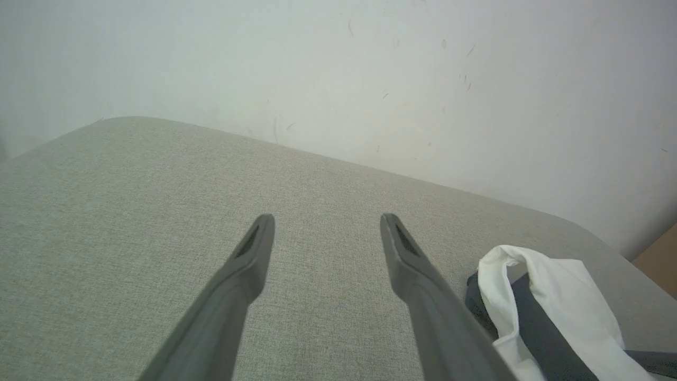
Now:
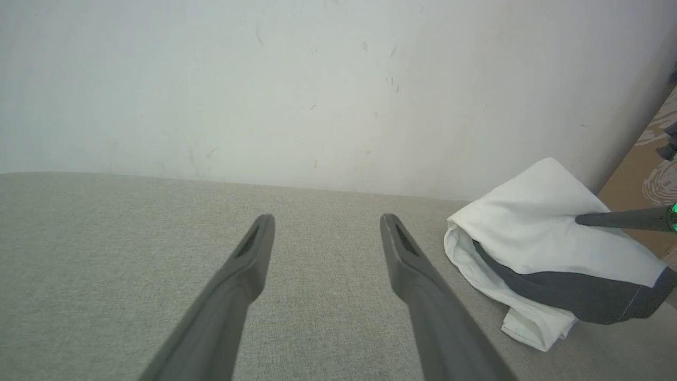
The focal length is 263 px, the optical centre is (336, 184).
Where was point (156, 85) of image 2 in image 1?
[258, 62]
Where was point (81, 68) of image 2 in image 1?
[204, 41]
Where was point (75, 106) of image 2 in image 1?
[194, 71]
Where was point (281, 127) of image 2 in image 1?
[353, 110]
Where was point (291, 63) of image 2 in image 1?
[373, 54]
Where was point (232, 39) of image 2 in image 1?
[327, 28]
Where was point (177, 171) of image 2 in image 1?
[261, 136]
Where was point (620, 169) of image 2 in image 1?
out of view
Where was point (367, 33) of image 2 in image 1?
[448, 32]
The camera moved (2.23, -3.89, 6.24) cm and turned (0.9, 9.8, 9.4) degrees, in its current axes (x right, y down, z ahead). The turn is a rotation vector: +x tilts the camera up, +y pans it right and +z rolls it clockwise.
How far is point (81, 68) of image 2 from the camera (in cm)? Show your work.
Match in image 1: (204, 41)
Lens distortion: too large to triangulate
Estimated depth ≈ 41.8 cm
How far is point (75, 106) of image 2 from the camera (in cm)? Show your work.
Match in image 1: (194, 71)
Lens distortion: too large to triangulate
Estimated depth ≈ 44.2 cm
